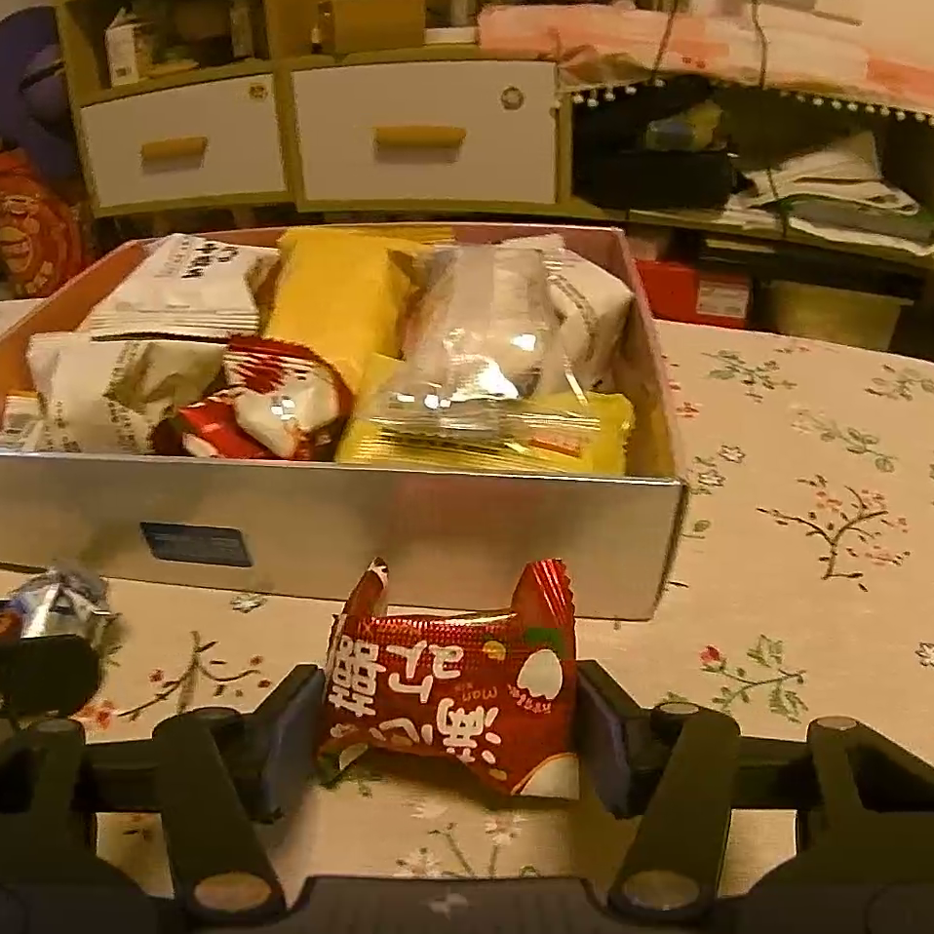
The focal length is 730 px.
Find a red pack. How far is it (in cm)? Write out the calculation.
Position in the image: (480, 690)
Endpoints: (328, 678), (574, 678)
Apparent size = 574 − 328 = 246 px
True size ≈ 4.3 cm
Distance from the camera = focal length × true size ÷ apparent size = 730 × 4.3 ÷ 246 = 12.8 cm
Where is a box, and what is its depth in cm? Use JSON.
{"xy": [204, 523], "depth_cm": 18.3}
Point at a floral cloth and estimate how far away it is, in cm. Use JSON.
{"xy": [902, 549], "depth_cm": 20.3}
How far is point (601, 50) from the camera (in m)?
0.749
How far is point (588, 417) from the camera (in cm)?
18.1
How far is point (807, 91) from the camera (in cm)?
71.1
